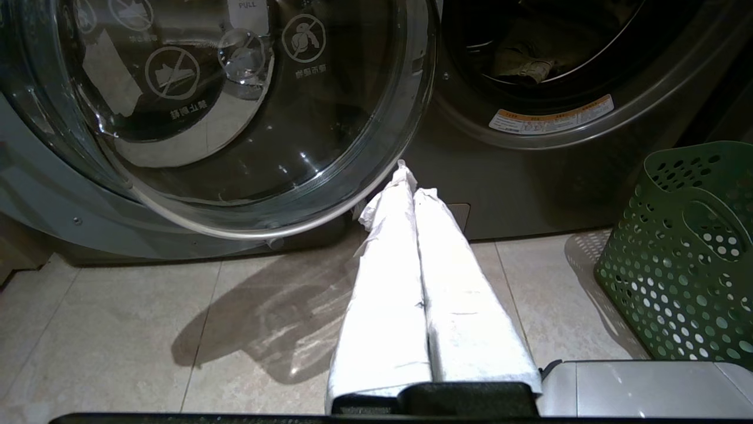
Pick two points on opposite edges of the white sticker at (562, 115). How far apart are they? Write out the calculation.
Physical size: about 23.4 cm
Opposite edges: (489, 126), (613, 109)
Size in the image = sqrt((613 - 489)^2 + (126 - 109)^2) = 125 px
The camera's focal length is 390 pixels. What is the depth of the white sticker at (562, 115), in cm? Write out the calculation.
Distance = focal length * physical size / size in the image = 390 * 23.4 / 125 = 73.0 cm
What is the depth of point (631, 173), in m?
0.850
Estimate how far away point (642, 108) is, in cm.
70.3
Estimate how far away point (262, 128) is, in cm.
68.0
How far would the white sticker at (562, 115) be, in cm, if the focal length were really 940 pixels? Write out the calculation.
Distance = focal length * physical size / size in the image = 940 * 23.4 / 125 = 176.0 cm
